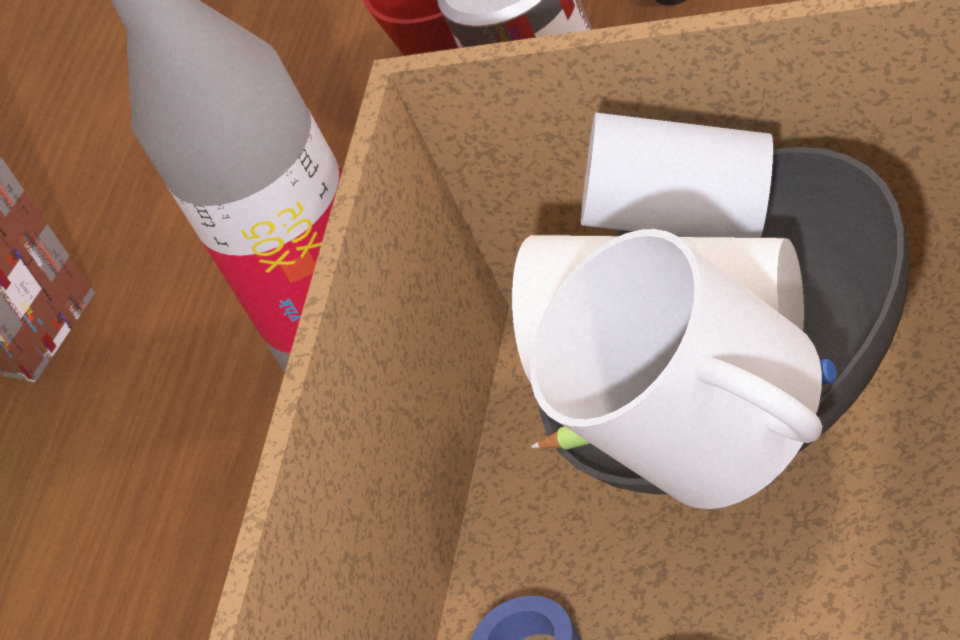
Q1. distance camera the mug seen at x=706, y=389
Reply in plain English.
A1. Around 92.1 cm.

Q2. What's the camera depth reading for the spot at x=457, y=80? Reply in plain English.
A2. Roughly 112.8 cm from the viewpoint.

Q3. The cylinder seen at x=676, y=178 from the mug seen at x=706, y=389, distance? Reply in plain English.
A3. It comes to 16.0 cm.

Q4. What's the camera's distance to the cylinder seen at x=676, y=178? Reply in plain English.
A4. That's 105.5 cm.

